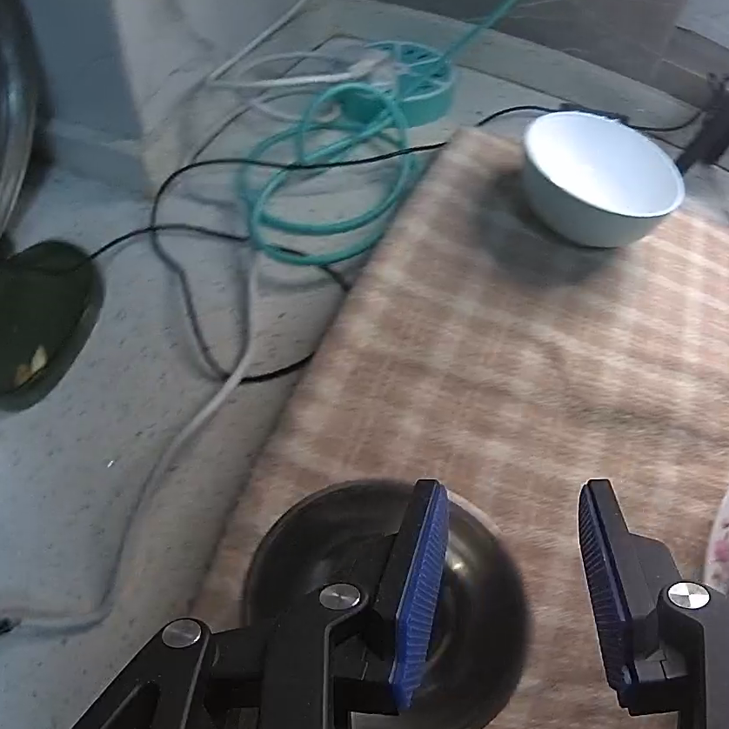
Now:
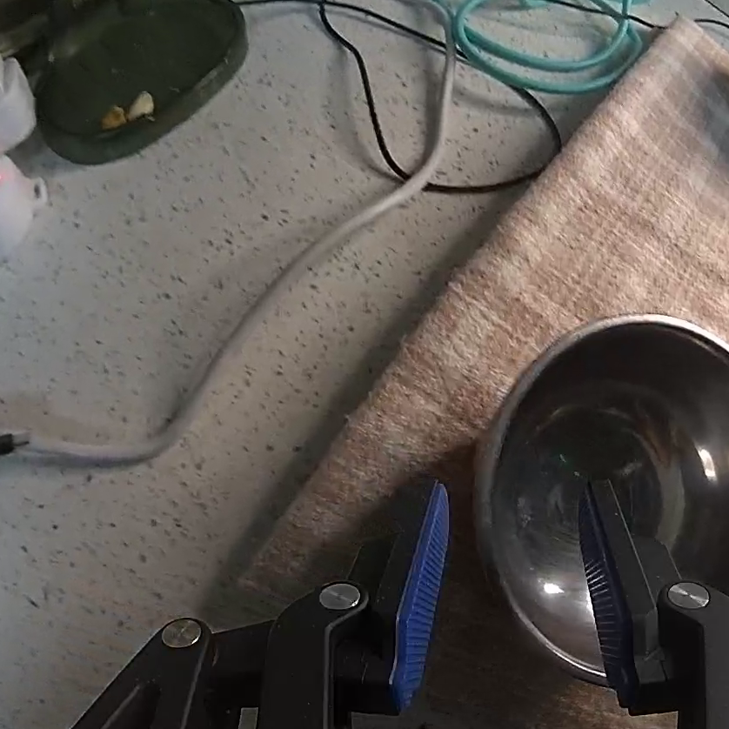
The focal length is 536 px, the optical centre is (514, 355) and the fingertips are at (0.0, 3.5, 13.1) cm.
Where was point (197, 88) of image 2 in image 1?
[75, 334]
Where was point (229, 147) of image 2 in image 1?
[105, 381]
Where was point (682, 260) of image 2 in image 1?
[458, 387]
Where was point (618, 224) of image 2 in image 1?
[391, 374]
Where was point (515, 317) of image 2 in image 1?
[306, 481]
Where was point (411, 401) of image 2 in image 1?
[240, 562]
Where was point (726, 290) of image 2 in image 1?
[508, 400]
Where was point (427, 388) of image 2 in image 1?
[249, 550]
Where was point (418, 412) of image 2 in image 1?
[245, 570]
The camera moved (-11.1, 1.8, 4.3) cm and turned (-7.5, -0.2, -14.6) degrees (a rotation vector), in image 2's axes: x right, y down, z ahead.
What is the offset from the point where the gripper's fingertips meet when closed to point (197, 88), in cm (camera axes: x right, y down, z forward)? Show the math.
In image 1: (75, 334)
Lens distortion: too large to triangulate
Estimated depth ≈ 21.5 cm
Right of the camera ≈ -16.3 cm
Down from the camera ≈ -13.8 cm
Offset = (right, down, depth) - fingertips = (-16.3, -13.8, 21.5) - (0.0, 3.5, 13.1) = (-16.3, -17.3, 8.4) cm
Between the fingers? no
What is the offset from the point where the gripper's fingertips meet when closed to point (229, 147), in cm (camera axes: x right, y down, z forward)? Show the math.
In image 1: (105, 381)
Lens distortion: too large to triangulate
Estimated depth ≈ 22.1 cm
Right of the camera ≈ -13.9 cm
Down from the camera ≈ -10.2 cm
Offset = (right, down, depth) - fingertips = (-13.9, -10.2, 22.1) - (0.0, 3.5, 13.1) = (-13.9, -13.7, 9.0) cm
Between the fingers? no
